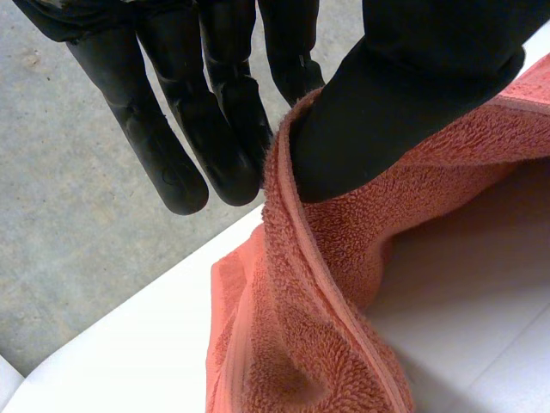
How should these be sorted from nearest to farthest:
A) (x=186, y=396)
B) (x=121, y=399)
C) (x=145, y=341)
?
(x=186, y=396), (x=121, y=399), (x=145, y=341)

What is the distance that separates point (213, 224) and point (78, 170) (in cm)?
24.8

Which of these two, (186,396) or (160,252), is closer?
(186,396)

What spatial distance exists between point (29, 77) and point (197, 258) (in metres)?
0.393

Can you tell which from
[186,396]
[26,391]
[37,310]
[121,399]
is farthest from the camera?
[37,310]

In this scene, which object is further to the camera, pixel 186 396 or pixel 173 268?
pixel 173 268

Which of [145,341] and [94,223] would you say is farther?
[94,223]

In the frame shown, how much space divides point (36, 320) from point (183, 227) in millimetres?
288

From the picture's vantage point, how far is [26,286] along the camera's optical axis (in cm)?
55.9

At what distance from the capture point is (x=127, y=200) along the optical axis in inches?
23.46

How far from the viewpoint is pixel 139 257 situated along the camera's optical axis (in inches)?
24.07

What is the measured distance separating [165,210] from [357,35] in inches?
21.05

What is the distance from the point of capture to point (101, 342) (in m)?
0.471

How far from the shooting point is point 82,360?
1.487 feet

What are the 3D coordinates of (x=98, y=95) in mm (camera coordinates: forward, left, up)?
(564, 299, 193)

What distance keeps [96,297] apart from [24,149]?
27.3cm

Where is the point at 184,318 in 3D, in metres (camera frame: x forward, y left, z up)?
(0.381, 0.104, -0.124)

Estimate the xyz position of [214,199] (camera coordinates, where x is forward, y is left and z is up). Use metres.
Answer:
(0.645, 0.117, 0.019)

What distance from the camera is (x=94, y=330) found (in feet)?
1.796

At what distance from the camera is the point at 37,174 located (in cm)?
54.8

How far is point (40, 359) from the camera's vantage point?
0.573m

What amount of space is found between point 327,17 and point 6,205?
67.8cm

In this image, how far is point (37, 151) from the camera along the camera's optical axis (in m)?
0.545
